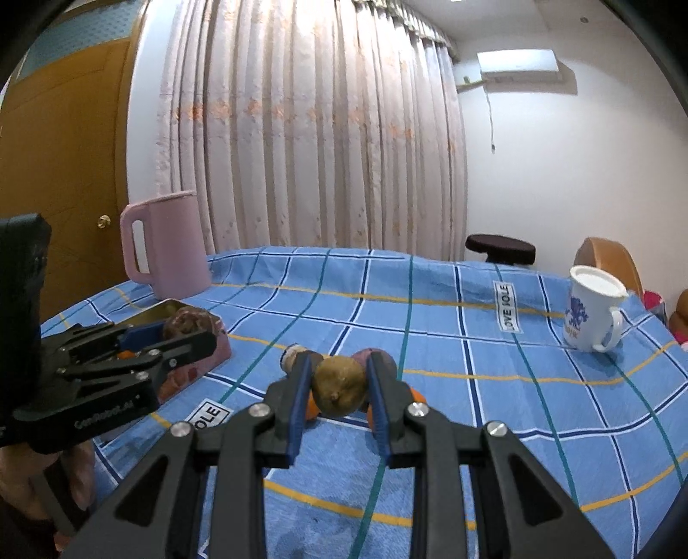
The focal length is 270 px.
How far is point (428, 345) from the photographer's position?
0.966 feet

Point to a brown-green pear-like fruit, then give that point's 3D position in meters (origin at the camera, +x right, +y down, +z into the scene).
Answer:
(339, 386), at (0.001, 0.038, 0.105)

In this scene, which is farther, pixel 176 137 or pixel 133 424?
pixel 176 137

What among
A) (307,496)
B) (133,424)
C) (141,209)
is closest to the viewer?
(307,496)

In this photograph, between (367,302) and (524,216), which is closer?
(367,302)

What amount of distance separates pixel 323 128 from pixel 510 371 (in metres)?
1.419

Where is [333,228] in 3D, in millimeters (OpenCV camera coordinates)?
(-14, -369, 1456)

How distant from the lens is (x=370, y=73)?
1.212 metres

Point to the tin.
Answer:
[181,374]

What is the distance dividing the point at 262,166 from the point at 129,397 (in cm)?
119.6

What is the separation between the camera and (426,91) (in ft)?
5.124

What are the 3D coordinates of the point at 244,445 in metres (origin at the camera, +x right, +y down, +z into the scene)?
(-0.025, 0.042, 0.061)

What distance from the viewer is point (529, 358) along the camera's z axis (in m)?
0.244

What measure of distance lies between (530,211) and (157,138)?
2702 millimetres

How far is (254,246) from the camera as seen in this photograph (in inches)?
46.87

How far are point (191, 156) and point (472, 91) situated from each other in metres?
2.552

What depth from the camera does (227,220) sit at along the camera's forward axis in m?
1.064

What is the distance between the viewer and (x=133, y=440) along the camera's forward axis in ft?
0.512

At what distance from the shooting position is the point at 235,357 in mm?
286

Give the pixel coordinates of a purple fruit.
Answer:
(387, 362)
